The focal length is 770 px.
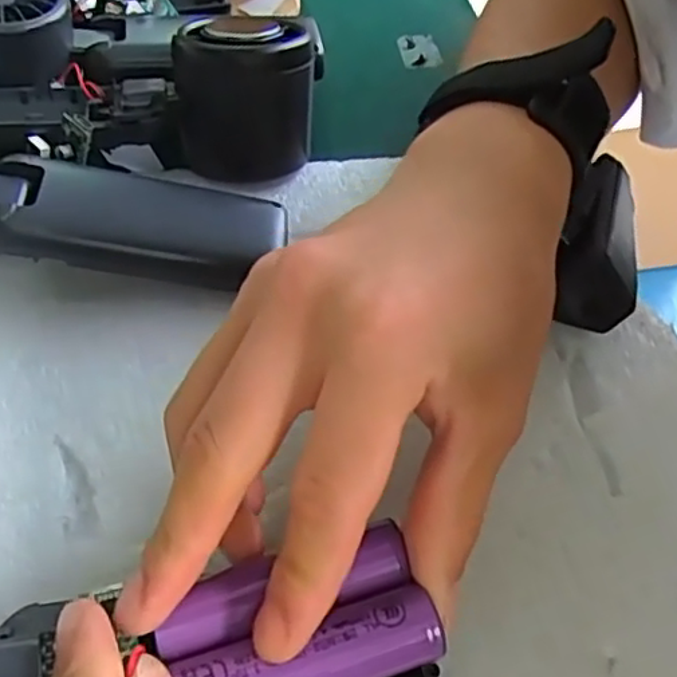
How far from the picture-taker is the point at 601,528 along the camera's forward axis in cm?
23.7

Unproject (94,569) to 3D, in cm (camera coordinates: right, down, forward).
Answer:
(-6.9, 6.5, 22.0)

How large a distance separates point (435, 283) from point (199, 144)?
0.558ft

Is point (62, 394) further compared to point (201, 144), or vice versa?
point (201, 144)

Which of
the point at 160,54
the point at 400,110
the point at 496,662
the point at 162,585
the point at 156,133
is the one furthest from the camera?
the point at 400,110

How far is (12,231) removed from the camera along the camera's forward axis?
250 millimetres

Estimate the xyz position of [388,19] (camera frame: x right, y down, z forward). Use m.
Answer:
(0.027, -0.176, 0.414)

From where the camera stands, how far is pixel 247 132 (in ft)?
1.010

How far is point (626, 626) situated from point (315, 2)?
1.118ft

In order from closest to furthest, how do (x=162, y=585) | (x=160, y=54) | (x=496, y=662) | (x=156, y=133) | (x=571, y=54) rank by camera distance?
(x=162, y=585) → (x=496, y=662) → (x=571, y=54) → (x=156, y=133) → (x=160, y=54)

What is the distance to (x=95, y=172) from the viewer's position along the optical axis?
0.269 meters

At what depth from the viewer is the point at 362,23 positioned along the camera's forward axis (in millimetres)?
409

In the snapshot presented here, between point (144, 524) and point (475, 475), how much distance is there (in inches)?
3.91

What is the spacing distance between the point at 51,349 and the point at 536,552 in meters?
0.169

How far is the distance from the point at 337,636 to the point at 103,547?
0.257 ft

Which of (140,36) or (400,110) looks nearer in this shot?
(140,36)

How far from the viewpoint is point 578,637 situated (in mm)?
220

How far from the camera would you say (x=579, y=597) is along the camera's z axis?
22.6 cm

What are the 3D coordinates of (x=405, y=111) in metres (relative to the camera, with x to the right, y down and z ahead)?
(0.033, -0.112, 0.375)

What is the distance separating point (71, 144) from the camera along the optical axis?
27.7 centimetres

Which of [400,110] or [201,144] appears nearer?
[201,144]

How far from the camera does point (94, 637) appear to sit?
16.3cm

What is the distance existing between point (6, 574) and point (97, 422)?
51mm
